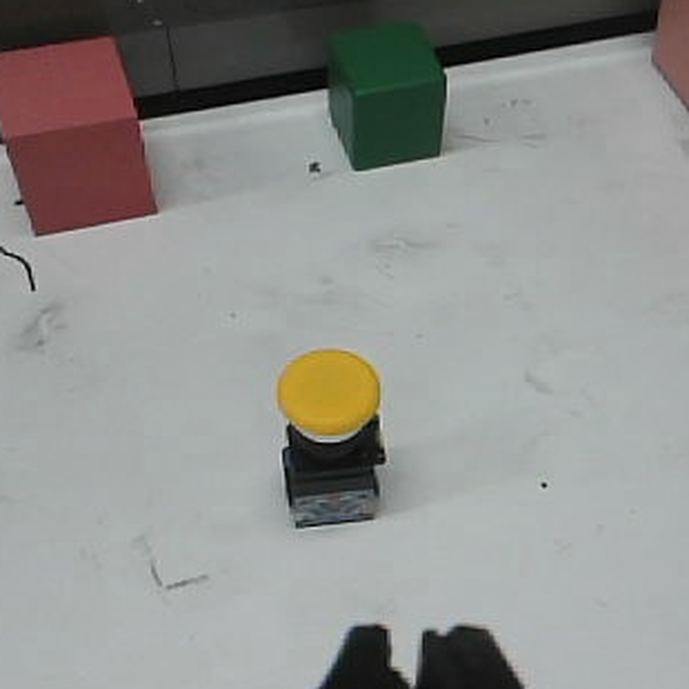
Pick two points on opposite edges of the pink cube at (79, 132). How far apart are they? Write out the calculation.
True size ≈ 5.7 cm
Endpoints: (8, 146), (139, 121)
Size in pixels = √((139 - 8)² + (146 - 121)²) = 133 px
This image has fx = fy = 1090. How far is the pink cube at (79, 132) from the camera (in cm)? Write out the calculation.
Depth = focal length · true size / size in pixels = 1090 · 5.7 / 133 = 46.7 cm
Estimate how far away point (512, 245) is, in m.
0.543
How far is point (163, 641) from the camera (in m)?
0.417
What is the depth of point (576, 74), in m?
0.619
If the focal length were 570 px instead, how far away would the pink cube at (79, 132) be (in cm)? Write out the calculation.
Depth = focal length · true size / size in pixels = 570 · 5.7 / 133 = 24.4 cm
